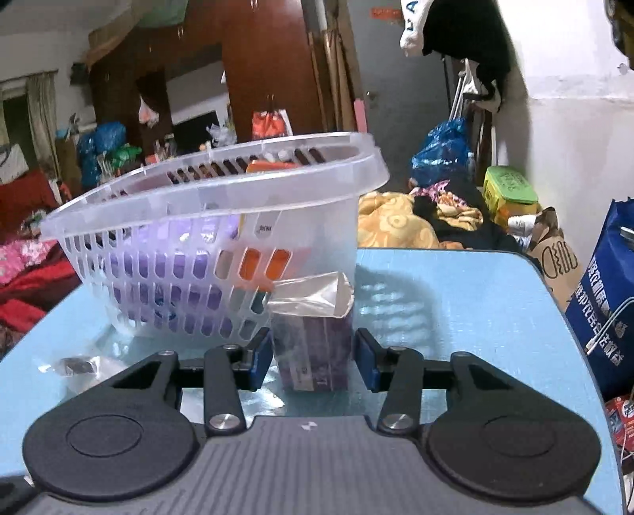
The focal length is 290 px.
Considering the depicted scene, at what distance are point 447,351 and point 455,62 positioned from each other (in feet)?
9.015

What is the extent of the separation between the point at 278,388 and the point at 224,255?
0.302 ft

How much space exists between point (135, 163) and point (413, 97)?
9.210 feet

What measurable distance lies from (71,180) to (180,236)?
3787 mm

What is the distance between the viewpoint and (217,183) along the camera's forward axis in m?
0.128

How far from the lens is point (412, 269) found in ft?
0.917

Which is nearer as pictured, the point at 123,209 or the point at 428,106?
the point at 123,209

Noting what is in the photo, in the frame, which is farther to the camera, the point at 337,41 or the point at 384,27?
the point at 337,41

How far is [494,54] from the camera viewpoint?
0.771m

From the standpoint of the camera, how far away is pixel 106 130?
2.325 m

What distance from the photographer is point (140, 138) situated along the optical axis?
2.592 metres

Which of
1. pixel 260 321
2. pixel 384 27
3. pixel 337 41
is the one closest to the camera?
pixel 260 321

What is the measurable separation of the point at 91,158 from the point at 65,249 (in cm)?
331.5

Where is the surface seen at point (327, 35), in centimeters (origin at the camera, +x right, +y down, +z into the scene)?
(12.3, -211.1, 210.6)

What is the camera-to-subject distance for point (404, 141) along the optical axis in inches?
93.07

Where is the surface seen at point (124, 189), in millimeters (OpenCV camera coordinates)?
(-225, -91, 292)

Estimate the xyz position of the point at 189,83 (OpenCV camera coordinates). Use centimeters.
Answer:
(-138.2, -202.8, 262.2)

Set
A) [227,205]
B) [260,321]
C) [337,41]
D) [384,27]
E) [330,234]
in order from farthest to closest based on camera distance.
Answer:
1. [337,41]
2. [384,27]
3. [260,321]
4. [330,234]
5. [227,205]

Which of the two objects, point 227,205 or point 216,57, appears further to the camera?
point 216,57

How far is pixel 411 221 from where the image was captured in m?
0.669

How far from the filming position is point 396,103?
7.272 feet

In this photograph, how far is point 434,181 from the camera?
132.5 centimetres

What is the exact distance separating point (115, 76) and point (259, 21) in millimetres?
1832
